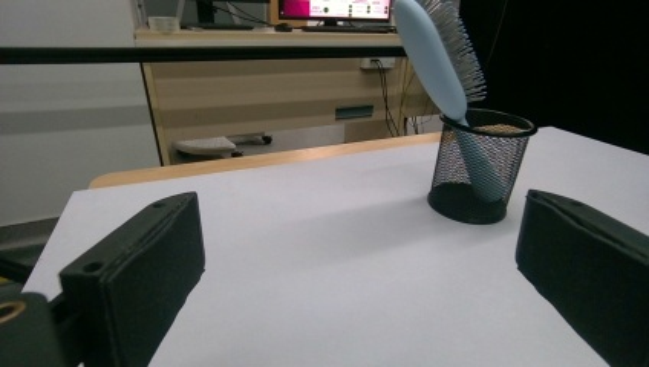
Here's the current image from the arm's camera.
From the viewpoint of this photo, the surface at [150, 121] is 128.3 centimetres away.
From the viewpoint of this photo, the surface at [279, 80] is 144.9 centimetres away.
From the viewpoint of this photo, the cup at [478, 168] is 30.9 centimetres away.
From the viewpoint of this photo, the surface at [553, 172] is 46.2 centimetres away.
